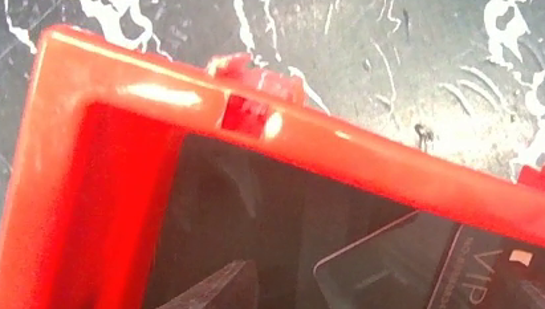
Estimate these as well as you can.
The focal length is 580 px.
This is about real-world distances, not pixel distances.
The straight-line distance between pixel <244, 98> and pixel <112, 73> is 0.022 meters.
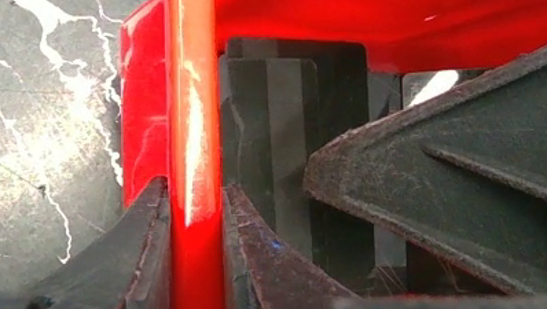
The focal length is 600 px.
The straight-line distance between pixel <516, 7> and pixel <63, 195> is 0.161 meters.
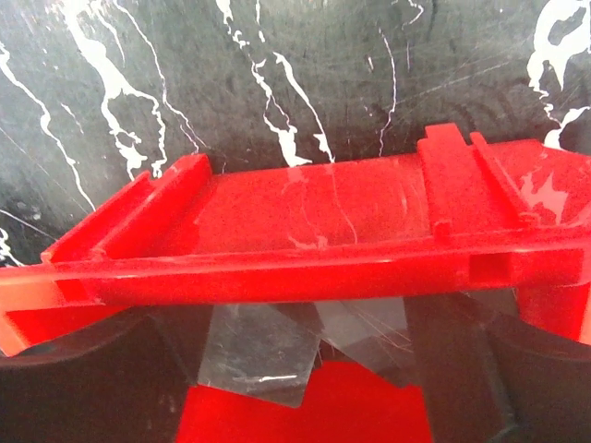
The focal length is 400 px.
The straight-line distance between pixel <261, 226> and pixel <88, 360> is 0.057 meters.
